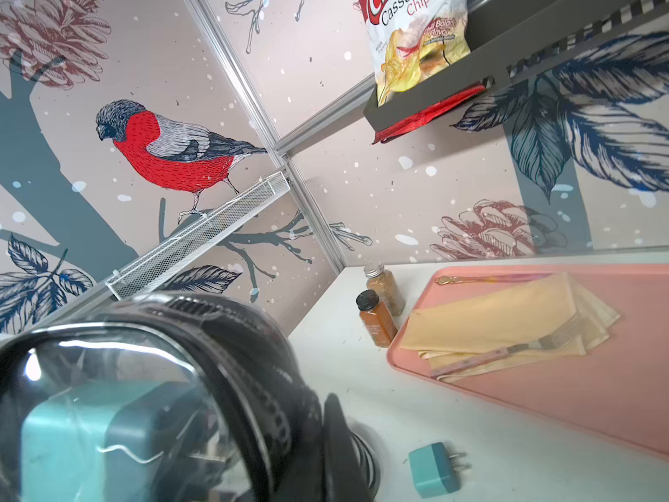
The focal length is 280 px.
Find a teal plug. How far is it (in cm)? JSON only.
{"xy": [429, 461], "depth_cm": 33.6}
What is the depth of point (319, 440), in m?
0.074
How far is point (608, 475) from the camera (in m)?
0.273
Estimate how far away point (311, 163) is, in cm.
82.6
